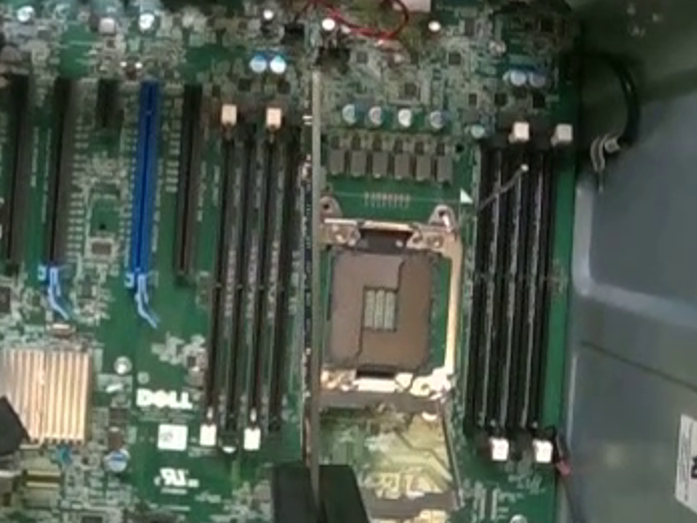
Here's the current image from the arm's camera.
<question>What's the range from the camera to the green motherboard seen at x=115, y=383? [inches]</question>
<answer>Roughly 14.8 inches from the viewpoint.</answer>
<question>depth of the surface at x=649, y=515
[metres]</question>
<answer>It's 0.322 metres away.</answer>
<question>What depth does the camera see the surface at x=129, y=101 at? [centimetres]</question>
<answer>Approximately 36.7 centimetres.</answer>
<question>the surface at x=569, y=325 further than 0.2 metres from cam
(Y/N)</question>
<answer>Y</answer>
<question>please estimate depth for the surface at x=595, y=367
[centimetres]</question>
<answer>Approximately 37.5 centimetres.</answer>
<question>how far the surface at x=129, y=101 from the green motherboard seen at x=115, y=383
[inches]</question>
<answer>The distance is about 5.4 inches.</answer>
